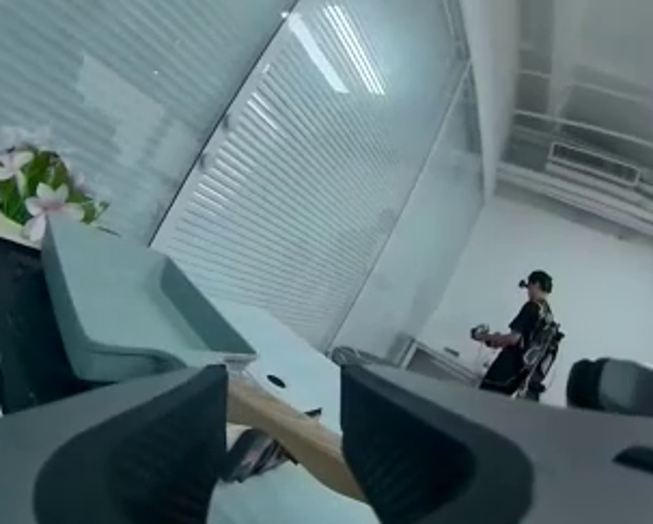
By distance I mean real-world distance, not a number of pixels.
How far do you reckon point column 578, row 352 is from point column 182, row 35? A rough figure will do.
about 386 cm
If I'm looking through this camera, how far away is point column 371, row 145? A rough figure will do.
about 112 cm
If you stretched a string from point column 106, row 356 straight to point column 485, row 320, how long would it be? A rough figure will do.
about 361 cm
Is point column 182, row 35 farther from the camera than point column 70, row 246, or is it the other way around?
point column 182, row 35
